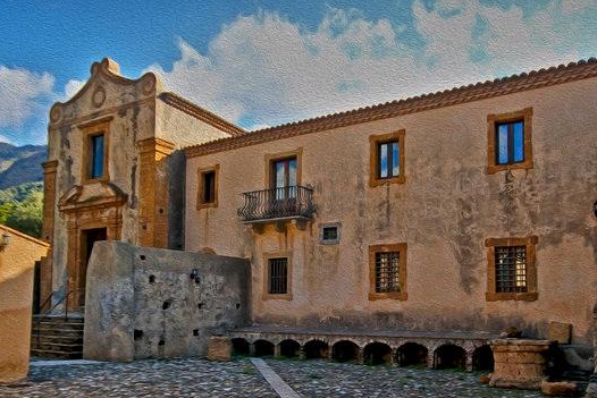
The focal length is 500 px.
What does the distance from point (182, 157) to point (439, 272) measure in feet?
37.9

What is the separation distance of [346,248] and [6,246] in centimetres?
1005

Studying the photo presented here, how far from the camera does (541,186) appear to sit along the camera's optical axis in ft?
46.1

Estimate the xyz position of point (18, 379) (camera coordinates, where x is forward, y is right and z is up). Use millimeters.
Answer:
(9606, -5655, -3639)

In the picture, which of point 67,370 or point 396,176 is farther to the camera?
point 396,176

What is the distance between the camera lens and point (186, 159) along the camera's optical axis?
2098 centimetres

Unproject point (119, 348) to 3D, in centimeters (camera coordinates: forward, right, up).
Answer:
(1327, -491, -412)

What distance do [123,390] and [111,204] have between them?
1309cm

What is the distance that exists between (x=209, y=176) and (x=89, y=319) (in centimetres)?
844

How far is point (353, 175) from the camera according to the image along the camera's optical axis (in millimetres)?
17055

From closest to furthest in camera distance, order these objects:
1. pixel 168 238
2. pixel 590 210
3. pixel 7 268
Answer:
pixel 7 268 → pixel 590 210 → pixel 168 238

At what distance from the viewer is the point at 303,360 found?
1486 centimetres

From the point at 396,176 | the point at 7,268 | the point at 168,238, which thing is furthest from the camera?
the point at 168,238

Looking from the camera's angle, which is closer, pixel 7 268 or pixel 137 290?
pixel 7 268

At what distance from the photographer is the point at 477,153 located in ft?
49.6

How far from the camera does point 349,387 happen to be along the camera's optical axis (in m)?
10.1

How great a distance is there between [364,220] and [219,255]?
17.2 ft

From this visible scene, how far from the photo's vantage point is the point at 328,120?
1767cm

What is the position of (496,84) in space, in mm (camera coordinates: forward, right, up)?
(14985, 5557, 3140)

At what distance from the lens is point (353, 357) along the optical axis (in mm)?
15286

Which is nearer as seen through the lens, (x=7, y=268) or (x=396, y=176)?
(x=7, y=268)

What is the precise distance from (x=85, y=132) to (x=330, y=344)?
1447 cm

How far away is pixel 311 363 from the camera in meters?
14.0
